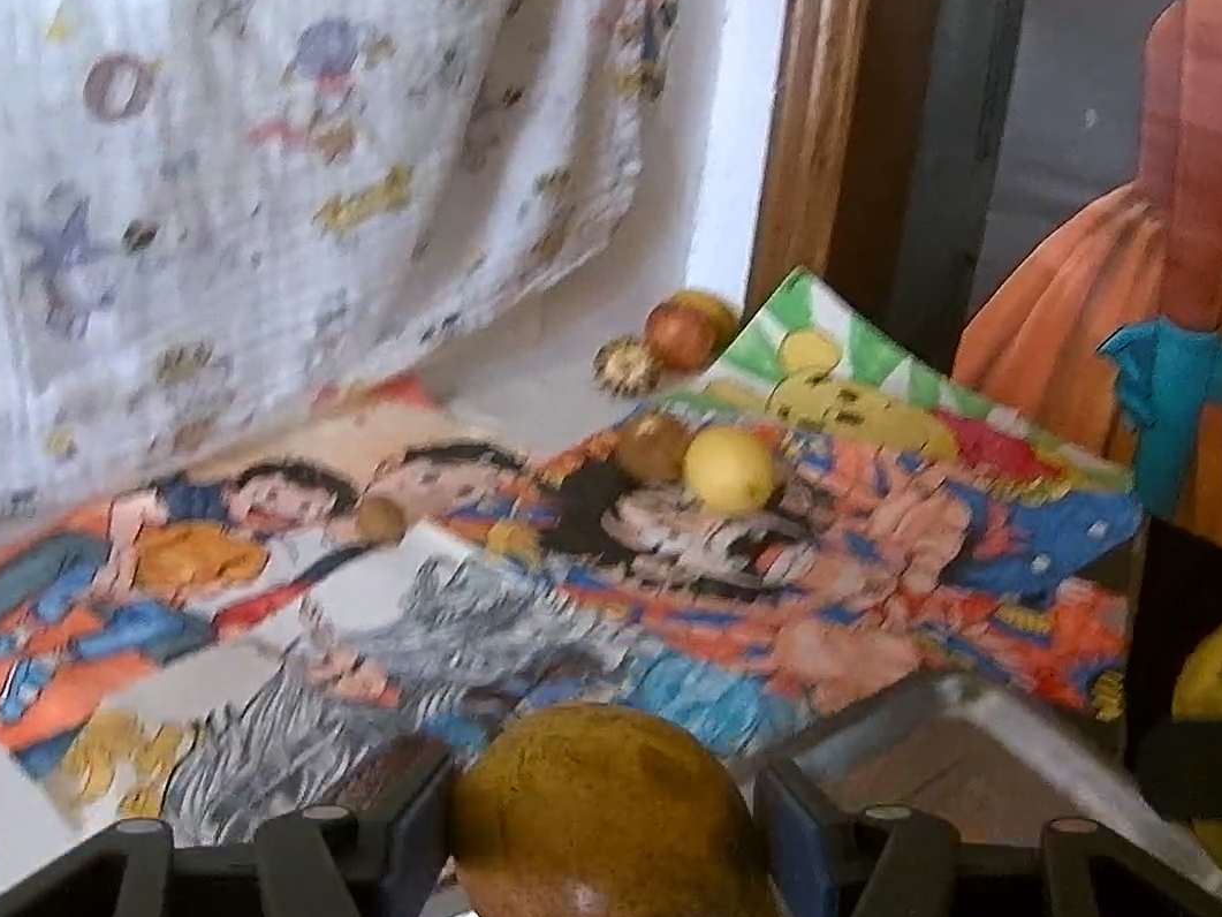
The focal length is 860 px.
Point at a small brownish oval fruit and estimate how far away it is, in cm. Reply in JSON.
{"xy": [608, 853], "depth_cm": 12.0}
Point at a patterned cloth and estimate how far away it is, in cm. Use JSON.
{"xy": [103, 114], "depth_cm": 30.1}
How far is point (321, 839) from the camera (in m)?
0.096
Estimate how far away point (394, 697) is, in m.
0.338
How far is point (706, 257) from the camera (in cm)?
80.2
